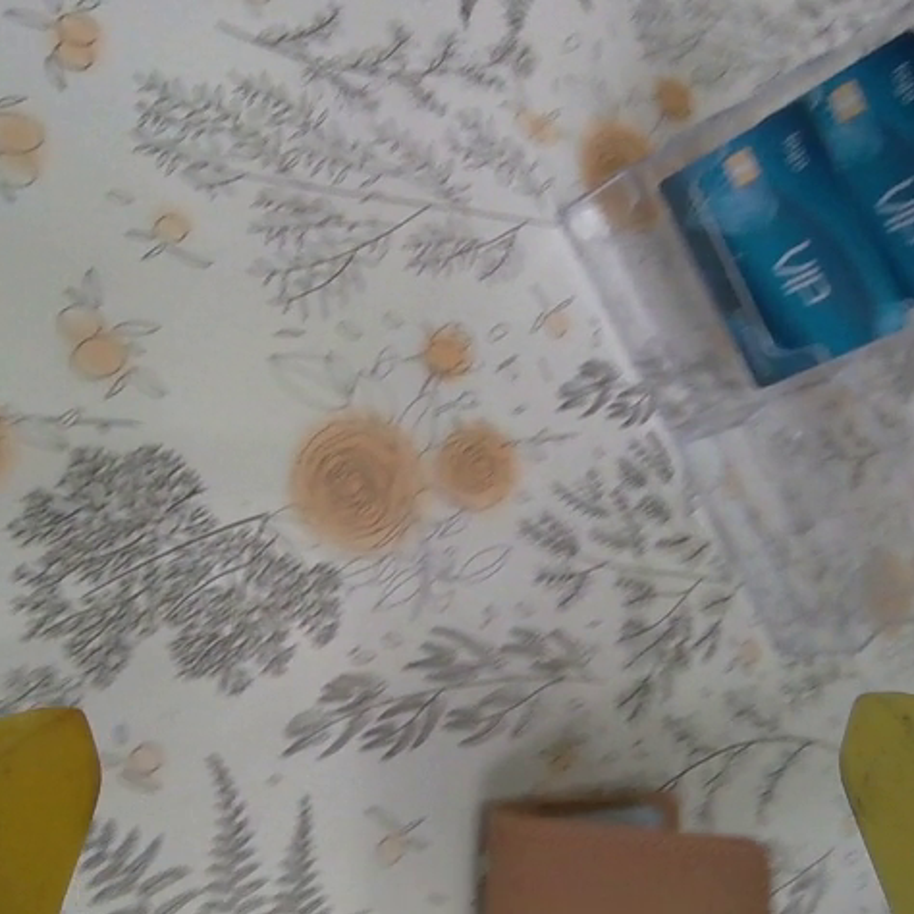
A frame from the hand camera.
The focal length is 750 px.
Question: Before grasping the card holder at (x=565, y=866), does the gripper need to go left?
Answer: no

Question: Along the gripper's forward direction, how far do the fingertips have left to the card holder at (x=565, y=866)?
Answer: about 6.8 centimetres

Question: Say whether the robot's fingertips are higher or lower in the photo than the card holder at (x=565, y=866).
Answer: higher

